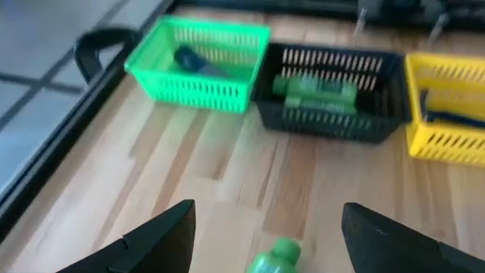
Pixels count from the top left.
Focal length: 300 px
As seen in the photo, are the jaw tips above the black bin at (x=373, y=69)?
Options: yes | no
no
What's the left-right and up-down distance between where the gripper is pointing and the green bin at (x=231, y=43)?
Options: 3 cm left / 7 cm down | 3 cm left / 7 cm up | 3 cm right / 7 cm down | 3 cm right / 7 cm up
3 cm left / 7 cm up
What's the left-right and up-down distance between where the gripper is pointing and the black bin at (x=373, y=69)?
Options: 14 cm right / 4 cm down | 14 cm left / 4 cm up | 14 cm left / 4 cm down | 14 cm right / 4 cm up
14 cm right / 4 cm up
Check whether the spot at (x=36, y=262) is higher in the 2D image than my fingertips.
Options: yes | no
no
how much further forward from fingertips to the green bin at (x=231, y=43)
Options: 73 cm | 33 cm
33 cm
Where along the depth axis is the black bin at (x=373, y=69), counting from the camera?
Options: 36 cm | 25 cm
36 cm
